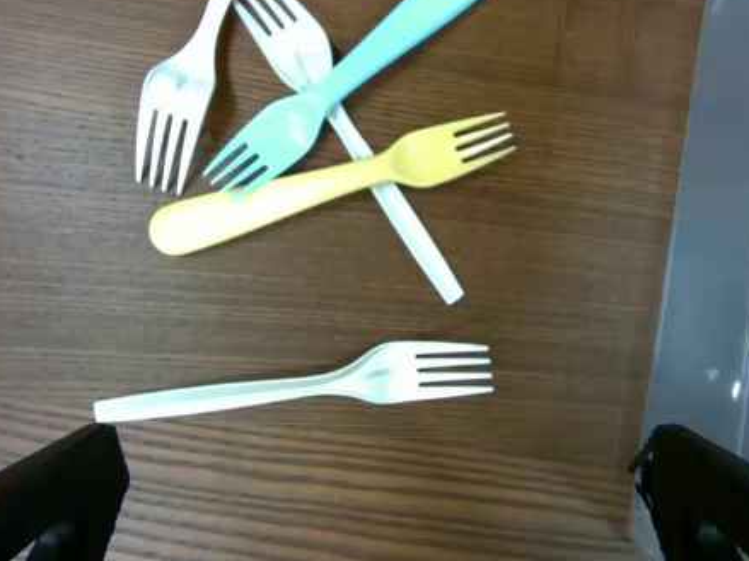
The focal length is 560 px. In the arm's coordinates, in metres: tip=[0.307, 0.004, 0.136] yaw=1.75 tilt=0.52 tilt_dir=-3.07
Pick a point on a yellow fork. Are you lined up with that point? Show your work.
Yellow fork: at (429, 159)
Spot straight below the gripper: (366, 353)
Error right in the image ≈ 0.026 m
Error up in the image ≈ 0.085 m
Image right, in the arm's axes = (cos(yaw), sin(yaw)) = (cos(1.75), sin(1.75)) = (-0.178, 0.984)
Image up, in the arm's axes = (-sin(yaw), cos(yaw)) = (-0.984, -0.178)
Move = error right * image right + error up * image up = 0.026 * (-0.178, 0.984) + 0.085 * (-0.984, -0.178) = (-0.088, 0.010) m
Goal = tip + move = (0.307, 0.004) + (-0.088, 0.010) = (0.219, 0.014) m
Length of the move = sqrt((-0.088)^2 + 0.010^2) = 0.089 m
Lined up (within 0.02 m)? 0.089 >= 0.02, so no
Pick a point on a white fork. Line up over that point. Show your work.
White fork: at (386, 379)
Spot straight below the gripper: (366, 353)
Error right in the image ≈ 0.009 m
Error up in the image ≈ -0.011 m
Image right, in the arm's axes = (cos(yaw), sin(yaw)) = (cos(1.75), sin(1.75)) = (-0.178, 0.984)
Image up, in the arm's axes = (-sin(yaw), cos(yaw)) = (-0.984, -0.178)
Move = error right * image right + error up * image up = 0.009 * (-0.178, 0.984) + (-0.011) * (-0.984, -0.178) = (0.009, 0.011) m
Goal = tip + move = (0.307, 0.004) + (0.009, 0.011) = (0.316, 0.015) m
Length of the move = sqrt(0.009^2 + 0.011^2) = 0.014 m
Lined up before the move (within 0.02 m)? 0.014 < 0.02, so yes
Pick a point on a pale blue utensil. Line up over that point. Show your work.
Pale blue utensil: at (273, 142)
Spot straight below the gripper: (366, 353)
Error right in the image ≈ -0.040 m
Error up in the image ≈ 0.089 m
Image right, in the arm's axes = (cos(yaw), sin(yaw)) = (cos(1.75), sin(1.75)) = (-0.178, 0.984)
Image up, in the arm's axes = (-sin(yaw), cos(yaw)) = (-0.984, -0.178)
Move = error right * image right + error up * image up = -0.040 * (-0.178, 0.984) + 0.089 * (-0.984, -0.178) = (-0.080, -0.055) m
Goal = tip + move = (0.307, 0.004) + (-0.080, -0.055) = (0.227, -0.051) m
Length of the move = sqrt((-0.080)^2 + (-0.055)^2) = 0.097 m
Lined up before the move (within 0.02 m)? 0.097 >= 0.02, so no
